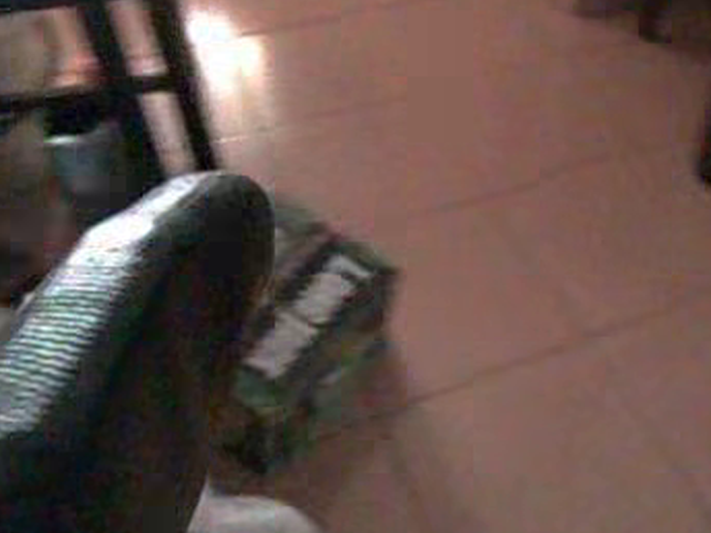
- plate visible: no
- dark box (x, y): 304,337
